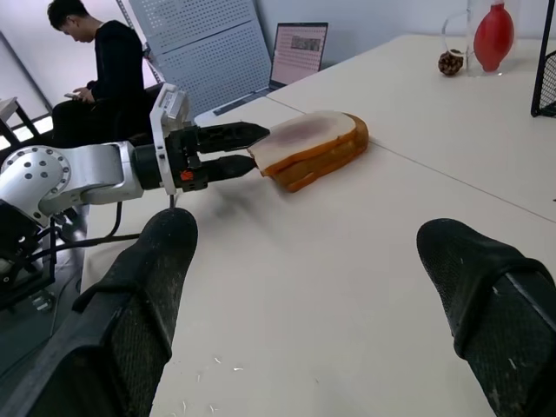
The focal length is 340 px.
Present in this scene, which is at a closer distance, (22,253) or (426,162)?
(22,253)

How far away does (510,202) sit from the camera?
0.298m

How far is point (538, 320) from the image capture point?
58mm

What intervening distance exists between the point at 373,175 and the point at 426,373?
0.237 meters

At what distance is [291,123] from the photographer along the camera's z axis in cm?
47.5

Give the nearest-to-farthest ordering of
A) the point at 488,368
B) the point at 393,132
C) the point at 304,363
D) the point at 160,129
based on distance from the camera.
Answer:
1. the point at 488,368
2. the point at 304,363
3. the point at 160,129
4. the point at 393,132

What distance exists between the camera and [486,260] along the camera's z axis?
0.232 ft

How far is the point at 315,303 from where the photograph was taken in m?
0.263

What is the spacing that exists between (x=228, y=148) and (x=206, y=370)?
22.2 cm

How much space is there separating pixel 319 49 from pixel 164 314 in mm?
1078

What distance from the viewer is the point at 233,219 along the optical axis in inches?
15.45

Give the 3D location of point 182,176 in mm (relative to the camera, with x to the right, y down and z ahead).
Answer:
(-97, -33, 362)

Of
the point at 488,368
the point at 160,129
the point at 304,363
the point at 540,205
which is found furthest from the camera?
the point at 160,129

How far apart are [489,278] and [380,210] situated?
0.909 ft

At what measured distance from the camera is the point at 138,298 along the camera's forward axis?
0.221ft

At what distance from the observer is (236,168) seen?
0.394 meters

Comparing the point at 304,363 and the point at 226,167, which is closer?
the point at 304,363

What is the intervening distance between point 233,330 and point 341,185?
0.206 metres

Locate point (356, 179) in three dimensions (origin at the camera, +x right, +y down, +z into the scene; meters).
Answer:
(0.095, -0.033, 0.394)

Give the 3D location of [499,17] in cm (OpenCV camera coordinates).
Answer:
(31.7, -26.7, 47.6)

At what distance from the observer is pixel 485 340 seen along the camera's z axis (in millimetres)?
72

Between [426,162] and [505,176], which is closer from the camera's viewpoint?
[505,176]

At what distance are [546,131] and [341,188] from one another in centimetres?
22.7
